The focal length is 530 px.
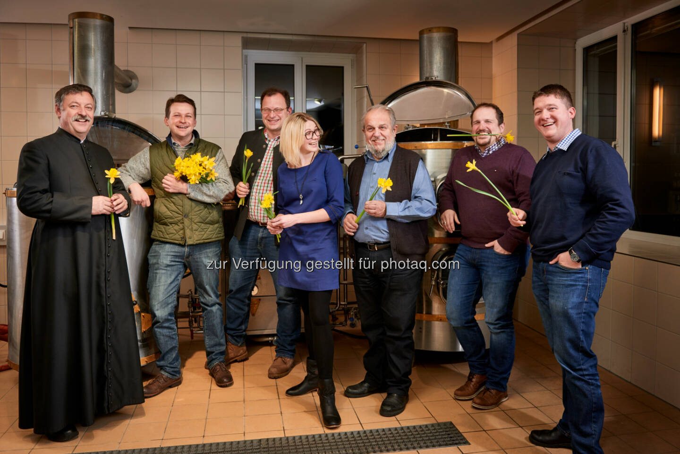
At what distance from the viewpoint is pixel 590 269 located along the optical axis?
1.95m

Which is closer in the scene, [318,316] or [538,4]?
[318,316]

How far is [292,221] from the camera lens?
234 centimetres

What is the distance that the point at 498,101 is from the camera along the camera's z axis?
4.99 m

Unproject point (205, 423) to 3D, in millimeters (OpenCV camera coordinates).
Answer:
(-642, 935, 2510)

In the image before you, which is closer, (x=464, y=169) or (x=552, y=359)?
(x=464, y=169)

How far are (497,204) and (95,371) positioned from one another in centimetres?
202

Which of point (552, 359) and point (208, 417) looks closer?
point (208, 417)

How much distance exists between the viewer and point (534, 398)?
276cm

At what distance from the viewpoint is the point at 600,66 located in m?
4.32

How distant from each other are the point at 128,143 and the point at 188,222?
1.21 m

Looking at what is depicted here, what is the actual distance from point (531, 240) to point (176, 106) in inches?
74.5

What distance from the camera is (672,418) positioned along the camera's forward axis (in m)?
2.53

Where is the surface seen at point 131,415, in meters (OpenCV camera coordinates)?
(-1.03, 0.93, 2.60)

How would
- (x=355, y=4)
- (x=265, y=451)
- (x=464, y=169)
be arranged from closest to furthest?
1. (x=265, y=451)
2. (x=464, y=169)
3. (x=355, y=4)

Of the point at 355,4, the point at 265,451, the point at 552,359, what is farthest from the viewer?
the point at 355,4

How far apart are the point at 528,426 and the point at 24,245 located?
2790 mm

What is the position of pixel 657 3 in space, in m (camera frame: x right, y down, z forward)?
(2.16, -1.53, 3.60)

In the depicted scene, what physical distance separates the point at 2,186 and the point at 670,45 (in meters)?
5.22

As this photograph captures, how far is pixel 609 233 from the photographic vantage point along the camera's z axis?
72.8 inches

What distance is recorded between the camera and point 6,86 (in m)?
4.40

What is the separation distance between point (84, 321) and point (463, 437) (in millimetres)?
1754

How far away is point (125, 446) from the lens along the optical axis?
90.0 inches
